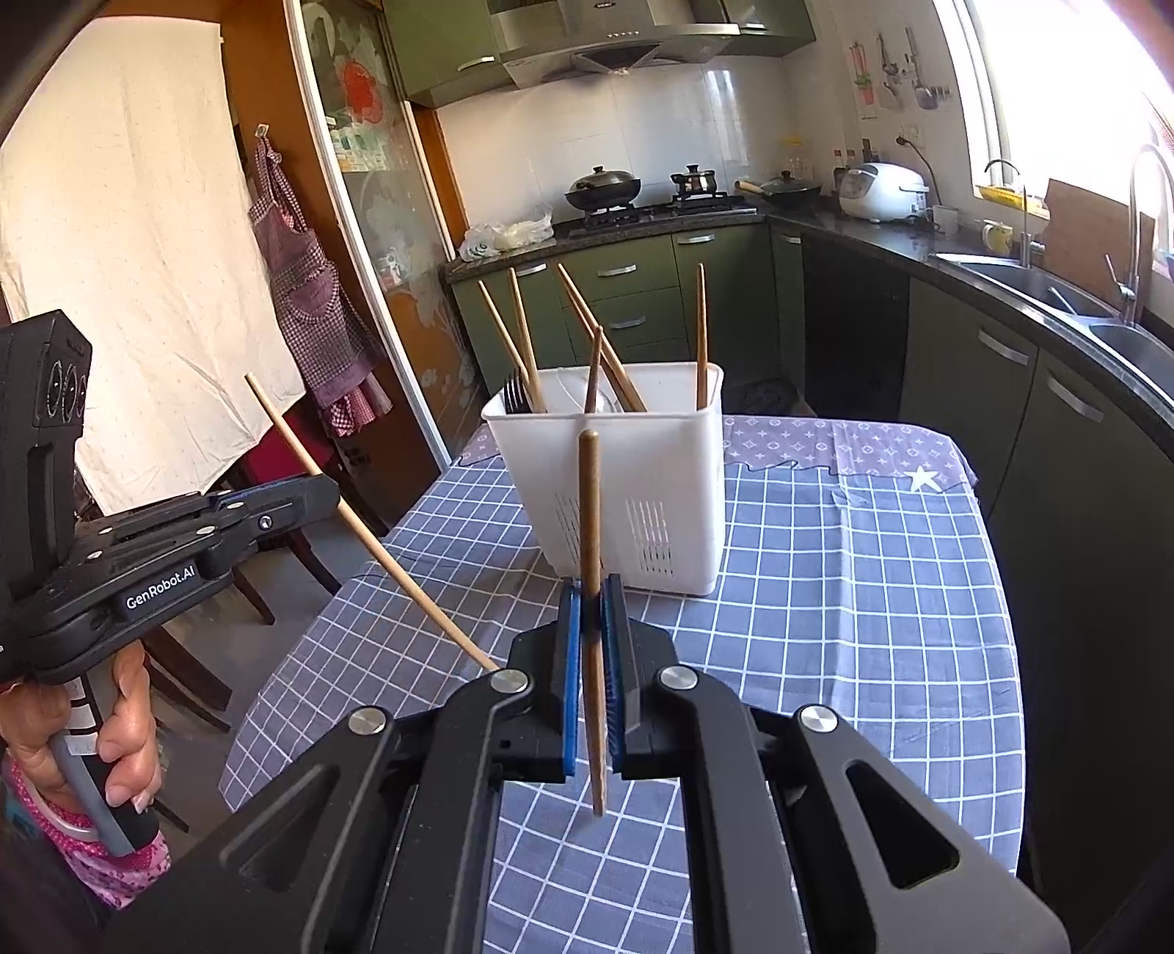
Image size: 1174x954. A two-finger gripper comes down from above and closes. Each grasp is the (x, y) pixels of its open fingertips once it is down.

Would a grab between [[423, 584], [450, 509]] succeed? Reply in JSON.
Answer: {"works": false, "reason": "misses"}

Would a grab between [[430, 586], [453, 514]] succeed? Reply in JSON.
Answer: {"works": false, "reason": "misses"}

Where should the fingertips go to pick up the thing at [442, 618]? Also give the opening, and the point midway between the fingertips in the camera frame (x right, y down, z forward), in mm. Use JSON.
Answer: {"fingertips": [[368, 589], [398, 519]], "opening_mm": 46, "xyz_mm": [-92, 31, 193]}

